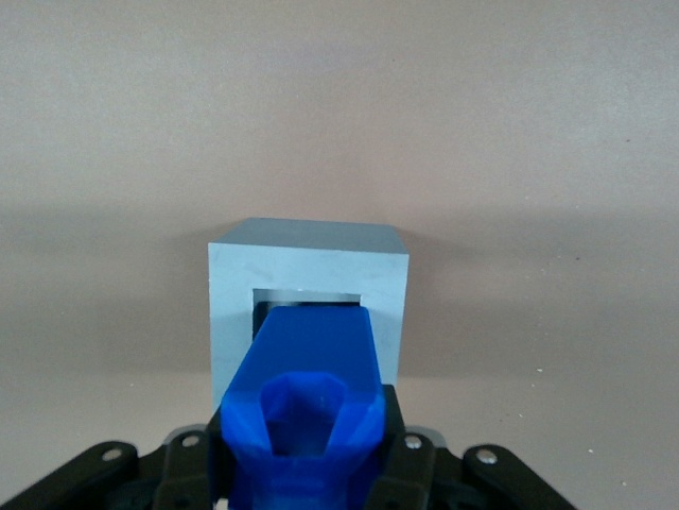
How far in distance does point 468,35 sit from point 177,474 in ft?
0.823

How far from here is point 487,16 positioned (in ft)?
0.757

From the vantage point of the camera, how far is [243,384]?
124 millimetres

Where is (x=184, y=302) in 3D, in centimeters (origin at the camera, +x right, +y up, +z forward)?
(-10.7, -3.1, 27.2)

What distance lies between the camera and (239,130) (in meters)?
0.245

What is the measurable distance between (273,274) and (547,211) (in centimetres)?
18.0

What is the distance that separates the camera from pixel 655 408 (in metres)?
0.291

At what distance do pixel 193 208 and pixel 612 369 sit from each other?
30.4 cm

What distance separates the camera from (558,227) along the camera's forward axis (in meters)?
0.260

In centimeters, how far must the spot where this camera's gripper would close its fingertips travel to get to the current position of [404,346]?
13.4

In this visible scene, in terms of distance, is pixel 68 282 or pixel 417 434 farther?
pixel 68 282

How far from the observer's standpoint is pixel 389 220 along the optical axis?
0.259 metres

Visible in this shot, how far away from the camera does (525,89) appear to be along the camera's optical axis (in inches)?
9.45

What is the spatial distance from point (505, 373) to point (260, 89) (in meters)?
0.246

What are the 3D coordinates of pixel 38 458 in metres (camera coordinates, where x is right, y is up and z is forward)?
(-0.228, -0.151, 0.302)

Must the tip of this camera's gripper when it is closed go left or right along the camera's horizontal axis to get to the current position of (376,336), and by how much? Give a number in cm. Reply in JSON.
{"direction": "right", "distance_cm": 2.5}

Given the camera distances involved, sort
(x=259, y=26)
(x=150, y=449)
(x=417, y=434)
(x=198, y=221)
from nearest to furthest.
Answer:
(x=417, y=434) → (x=259, y=26) → (x=198, y=221) → (x=150, y=449)

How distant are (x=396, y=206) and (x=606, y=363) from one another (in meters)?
0.186

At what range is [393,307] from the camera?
0.189m

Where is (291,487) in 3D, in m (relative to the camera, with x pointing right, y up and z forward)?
(-0.014, -0.061, 0.107)

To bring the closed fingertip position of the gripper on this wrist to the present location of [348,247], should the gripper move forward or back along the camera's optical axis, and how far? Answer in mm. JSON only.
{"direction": "forward", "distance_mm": 35}

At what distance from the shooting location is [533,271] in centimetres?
26.6

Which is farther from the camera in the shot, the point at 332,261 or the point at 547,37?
the point at 547,37

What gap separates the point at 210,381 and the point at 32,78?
218 mm

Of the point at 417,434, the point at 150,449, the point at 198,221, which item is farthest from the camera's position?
the point at 150,449

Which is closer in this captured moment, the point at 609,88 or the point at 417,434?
the point at 417,434

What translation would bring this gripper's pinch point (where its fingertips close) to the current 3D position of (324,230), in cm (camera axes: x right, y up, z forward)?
(-0.2, 6.8, 7.4)
